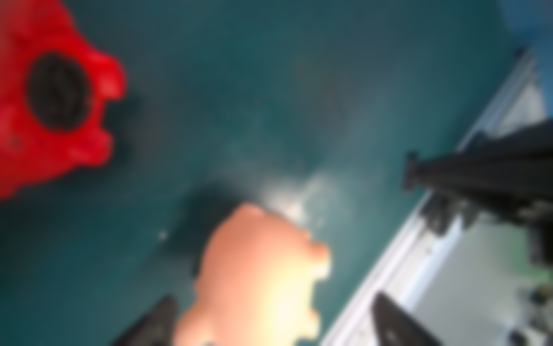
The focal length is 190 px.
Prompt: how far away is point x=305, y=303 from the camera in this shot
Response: 5.8 inches

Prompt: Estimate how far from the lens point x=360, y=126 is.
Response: 10.5 inches

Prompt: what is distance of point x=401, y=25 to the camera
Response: 10.8 inches

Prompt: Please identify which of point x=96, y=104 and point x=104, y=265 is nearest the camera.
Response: Point x=96, y=104

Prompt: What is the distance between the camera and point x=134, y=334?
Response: 2.7 inches

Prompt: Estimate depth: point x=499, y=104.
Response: 14.5 inches

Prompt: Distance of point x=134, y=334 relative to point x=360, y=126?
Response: 11.3 inches

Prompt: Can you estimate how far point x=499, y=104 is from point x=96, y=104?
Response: 23.8 inches

